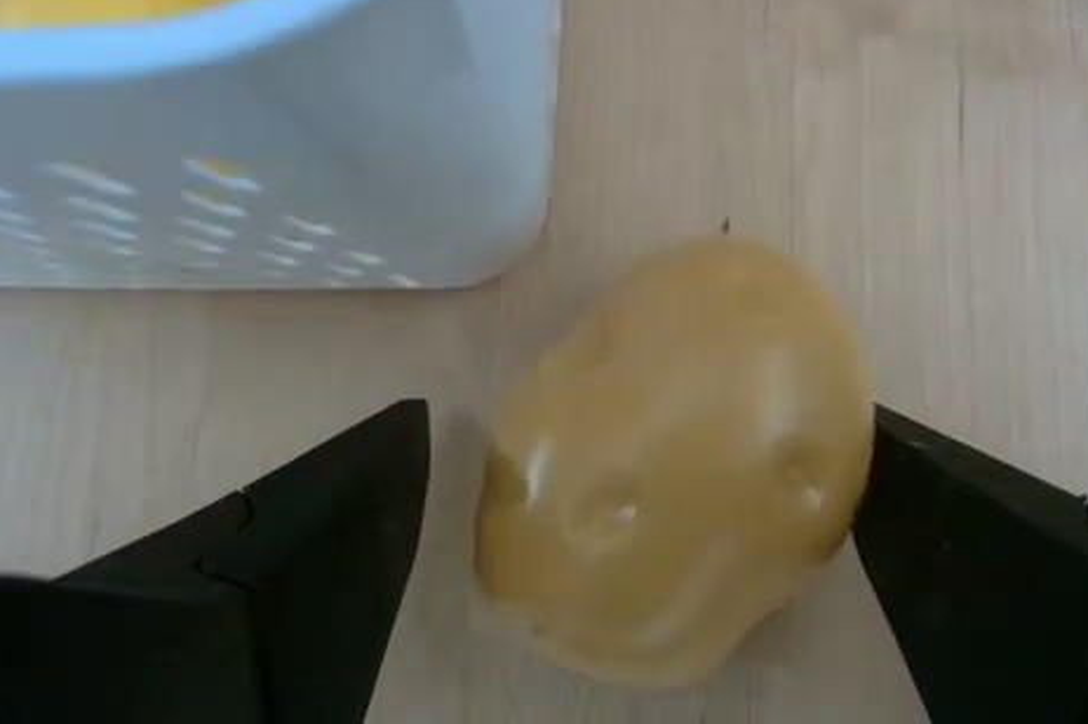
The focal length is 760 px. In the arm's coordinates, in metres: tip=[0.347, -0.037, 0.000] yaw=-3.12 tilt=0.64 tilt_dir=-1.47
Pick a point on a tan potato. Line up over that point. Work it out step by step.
Tan potato: at (670, 454)
Going straight down, the gripper lands at: (634, 441)
Error right in the picture ≈ 0.004 m
Error up in the picture ≈ -0.004 m
Picture right, in the arm's axes = (cos(yaw), sin(yaw)) = (cos(-3.12), sin(-3.12)) = (-1.000, -0.022)
Picture up, in the arm's axes = (-sin(yaw), cos(yaw)) = (0.022, -1.000)
Move = error right × picture right + error up × picture up = 0.004 × (-1.000, -0.022) + (-0.004) × (0.022, -1.000) = (-0.004, 0.004) m
Target = tip + move = (0.347, -0.037) + (-0.004, 0.004) = (0.343, -0.033) m
Distance to move = √((-0.004)² + 0.004²) = 0.006 m
Already lined up (within 0.02 m)? 0.006 < 0.02, so yes
